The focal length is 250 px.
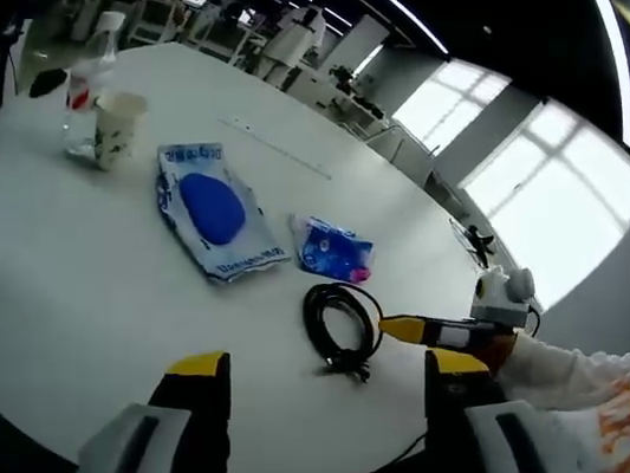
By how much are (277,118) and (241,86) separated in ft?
0.68

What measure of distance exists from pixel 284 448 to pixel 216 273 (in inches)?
6.77

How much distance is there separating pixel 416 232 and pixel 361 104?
10.393 feet

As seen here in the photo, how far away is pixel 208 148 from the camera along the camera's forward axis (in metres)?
0.32

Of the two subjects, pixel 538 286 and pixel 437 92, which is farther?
pixel 437 92

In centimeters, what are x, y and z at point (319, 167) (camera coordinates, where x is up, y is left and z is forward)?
(16.6, -1.0, 58.2)

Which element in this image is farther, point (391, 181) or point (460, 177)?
point (460, 177)

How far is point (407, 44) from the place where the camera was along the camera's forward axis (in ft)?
14.23

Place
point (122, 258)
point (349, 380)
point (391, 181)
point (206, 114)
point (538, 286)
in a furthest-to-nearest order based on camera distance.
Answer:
point (538, 286)
point (391, 181)
point (206, 114)
point (349, 380)
point (122, 258)

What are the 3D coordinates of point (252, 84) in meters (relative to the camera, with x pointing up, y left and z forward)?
(0.558, 0.237, 0.774)

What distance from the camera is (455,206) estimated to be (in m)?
2.21

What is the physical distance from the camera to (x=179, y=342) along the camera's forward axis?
6.71 inches

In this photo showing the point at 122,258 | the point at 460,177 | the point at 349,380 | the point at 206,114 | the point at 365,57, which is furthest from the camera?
the point at 365,57

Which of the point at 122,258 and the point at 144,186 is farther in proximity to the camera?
the point at 144,186

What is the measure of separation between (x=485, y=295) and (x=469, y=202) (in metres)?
2.61

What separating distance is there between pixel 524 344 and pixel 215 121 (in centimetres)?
62.7

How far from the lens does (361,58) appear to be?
4.66 metres

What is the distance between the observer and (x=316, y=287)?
0.991 feet

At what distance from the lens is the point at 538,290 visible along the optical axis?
146.1 centimetres

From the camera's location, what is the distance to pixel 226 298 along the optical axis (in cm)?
22.8

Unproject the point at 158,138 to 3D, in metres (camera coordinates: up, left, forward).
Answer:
(0.150, 0.241, 0.306)

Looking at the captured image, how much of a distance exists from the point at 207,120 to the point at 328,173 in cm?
30.6

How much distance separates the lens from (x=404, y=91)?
4131mm
